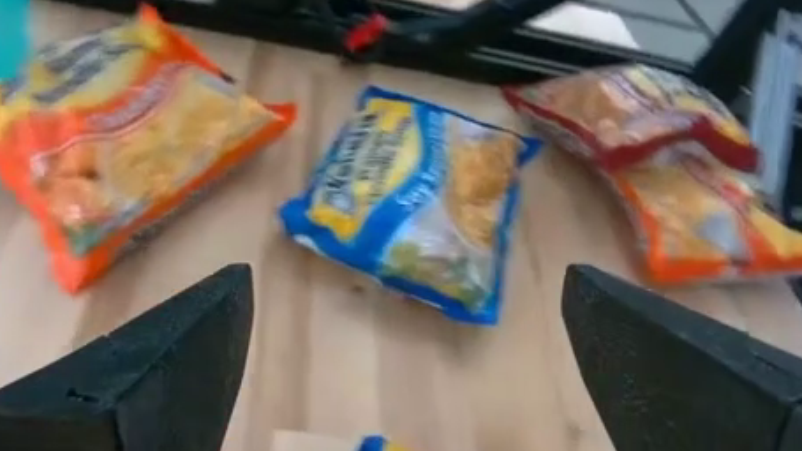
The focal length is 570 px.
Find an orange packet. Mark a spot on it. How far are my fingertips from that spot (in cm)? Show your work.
Where the fingertips would meet: at (412, 288), depth ≈ 11.0 cm
Orange packet: at (108, 131), depth ≈ 27.4 cm
Ahead = object depth − fingertip depth = 27.4 − 11.0 = 16.4 cm
Right of the fingertips ≈ -13.1 cm
Down from the fingertips ≈ -4.7 cm
Total distance = √(ahead² + right² + down²) = √(16.4² + (-13.1)² + (-4.7)²) = 21.5 cm
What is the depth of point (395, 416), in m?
0.244
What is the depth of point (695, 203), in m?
0.331
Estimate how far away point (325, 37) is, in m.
0.415
